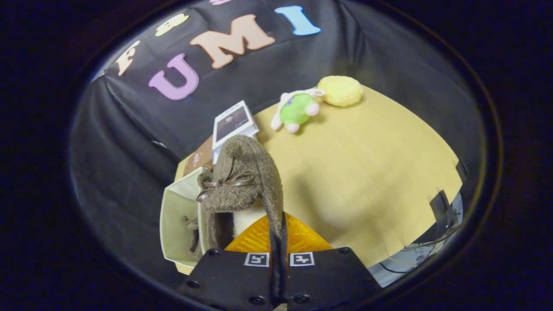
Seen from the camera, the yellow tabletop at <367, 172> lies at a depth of 302 millimeters.
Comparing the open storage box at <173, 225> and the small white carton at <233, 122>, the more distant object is the small white carton.
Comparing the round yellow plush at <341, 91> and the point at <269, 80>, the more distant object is the point at <269, 80>.
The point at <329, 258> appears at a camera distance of 62 millimeters.
